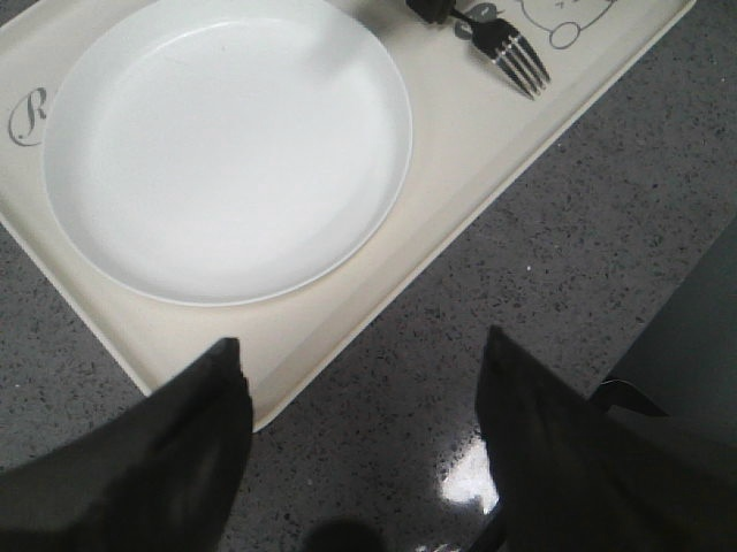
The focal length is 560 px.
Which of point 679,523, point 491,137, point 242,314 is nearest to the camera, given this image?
point 679,523

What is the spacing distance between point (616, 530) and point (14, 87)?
0.362 m

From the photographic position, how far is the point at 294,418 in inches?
10.08

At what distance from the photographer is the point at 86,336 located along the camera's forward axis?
10.64 inches

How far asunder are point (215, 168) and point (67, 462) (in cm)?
24.2

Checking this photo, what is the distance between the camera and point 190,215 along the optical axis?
0.945 ft

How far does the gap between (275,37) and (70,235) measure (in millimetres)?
154

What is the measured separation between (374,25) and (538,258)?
0.165 meters

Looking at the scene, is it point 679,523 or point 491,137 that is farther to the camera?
point 491,137

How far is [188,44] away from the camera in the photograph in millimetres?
323

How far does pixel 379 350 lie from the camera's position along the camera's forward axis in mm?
266

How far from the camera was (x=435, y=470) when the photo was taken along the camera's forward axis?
0.811 ft

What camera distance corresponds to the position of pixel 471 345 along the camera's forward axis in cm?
26.6

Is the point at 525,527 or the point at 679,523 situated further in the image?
the point at 525,527

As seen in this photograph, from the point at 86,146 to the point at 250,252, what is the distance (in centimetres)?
10.6

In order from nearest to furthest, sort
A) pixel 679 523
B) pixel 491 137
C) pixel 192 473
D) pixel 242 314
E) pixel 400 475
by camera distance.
pixel 679 523
pixel 192 473
pixel 400 475
pixel 242 314
pixel 491 137

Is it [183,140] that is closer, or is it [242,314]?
[242,314]

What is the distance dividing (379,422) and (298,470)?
0.133 feet

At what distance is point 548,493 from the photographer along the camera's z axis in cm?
8.5

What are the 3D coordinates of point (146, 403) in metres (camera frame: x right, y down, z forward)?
(-0.033, 0.022, 0.083)

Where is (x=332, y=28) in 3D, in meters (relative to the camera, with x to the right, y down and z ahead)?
(-0.021, -0.123, 0.314)

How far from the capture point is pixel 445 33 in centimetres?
32.7

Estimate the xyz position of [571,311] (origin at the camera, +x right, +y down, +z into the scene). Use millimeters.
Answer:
(97, 29, 271)
